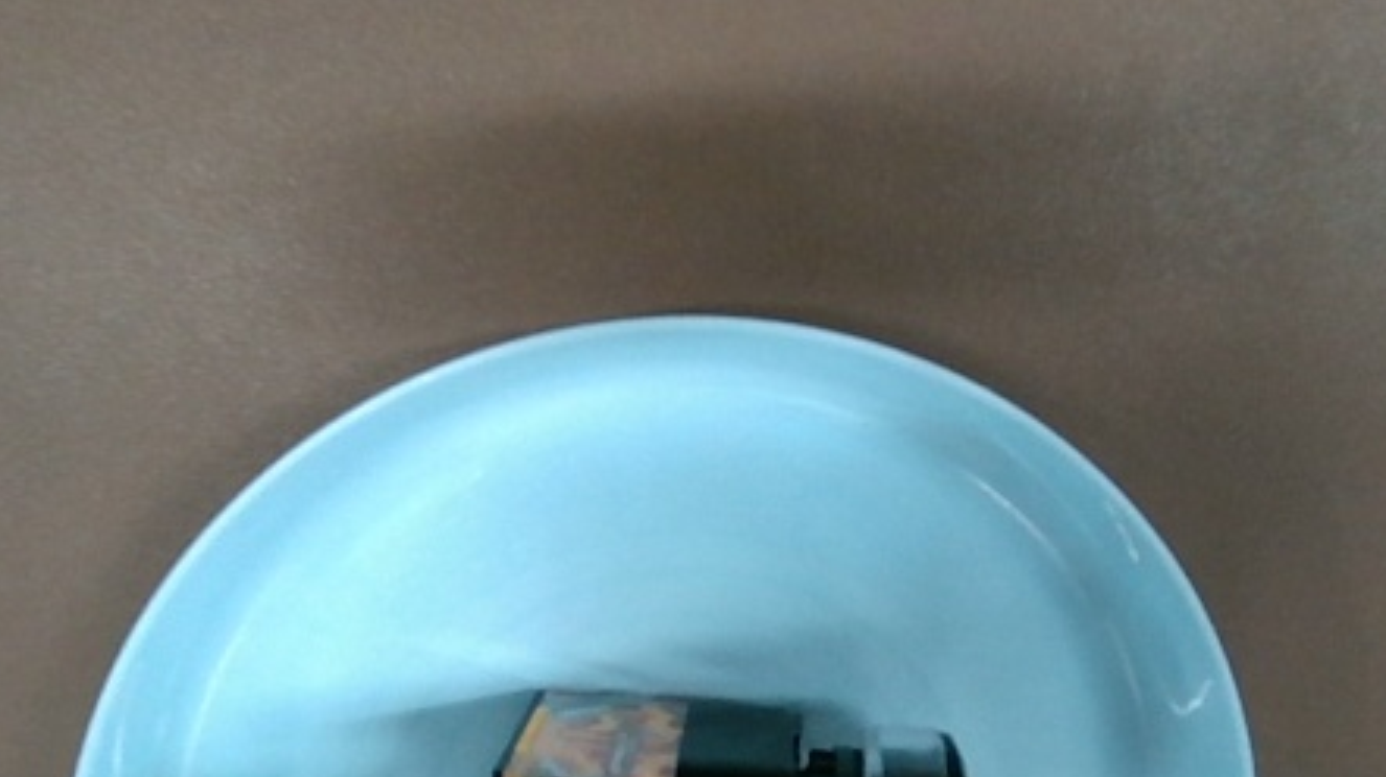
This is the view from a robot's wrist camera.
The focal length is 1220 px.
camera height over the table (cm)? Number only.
18.9
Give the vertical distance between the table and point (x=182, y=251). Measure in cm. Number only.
0.0
